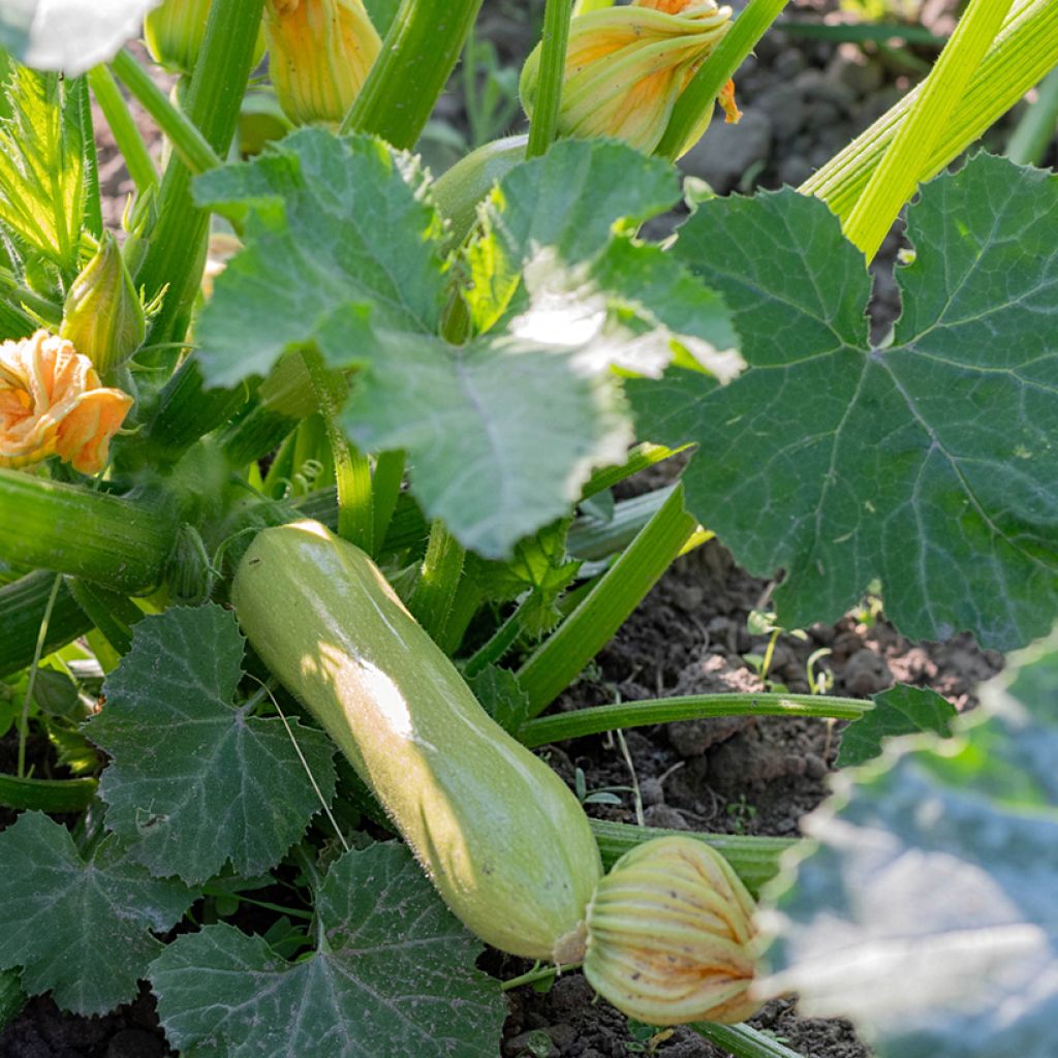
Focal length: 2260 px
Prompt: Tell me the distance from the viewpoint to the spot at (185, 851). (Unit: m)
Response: I'd estimate 0.804 m.

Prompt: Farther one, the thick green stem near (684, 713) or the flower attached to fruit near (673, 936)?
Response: The thick green stem, it's more distant.

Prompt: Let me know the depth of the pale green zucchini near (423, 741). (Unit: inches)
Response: About 30.7 in.

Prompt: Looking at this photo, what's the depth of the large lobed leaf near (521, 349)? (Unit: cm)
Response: It's 68.0 cm away.

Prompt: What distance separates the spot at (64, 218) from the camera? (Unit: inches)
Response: I'd estimate 32.3 in.

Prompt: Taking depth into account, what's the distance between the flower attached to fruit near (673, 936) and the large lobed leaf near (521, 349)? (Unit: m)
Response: Roughly 0.187 m.

